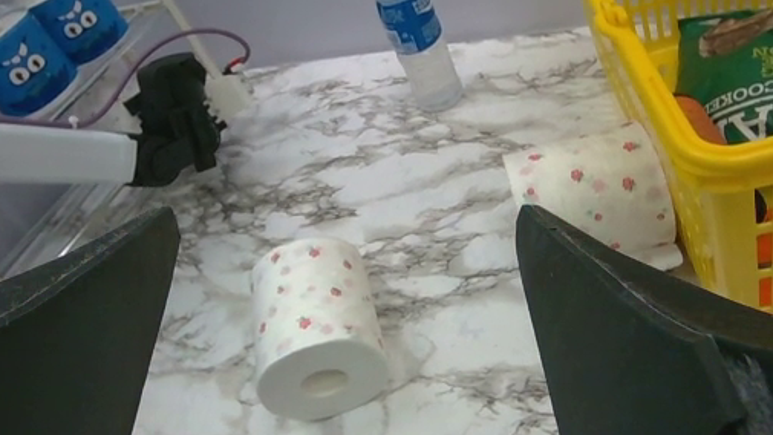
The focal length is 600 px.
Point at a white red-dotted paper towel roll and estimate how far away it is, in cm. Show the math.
Position in the image: (317, 328)
Opposite edges: (316, 239), (323, 416)
Apparent size = sqrt((323 - 316)^2 + (416 - 239)^2) = 177 px
Physical size: about 15.0 cm
Depth = focal length * physical size / apparent size = 600 * 15.0 / 177 = 50.8 cm
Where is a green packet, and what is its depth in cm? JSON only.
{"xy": [749, 68], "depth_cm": 52.3}
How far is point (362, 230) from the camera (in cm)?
66.9
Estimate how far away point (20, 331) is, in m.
0.084
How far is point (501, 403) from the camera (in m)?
0.473
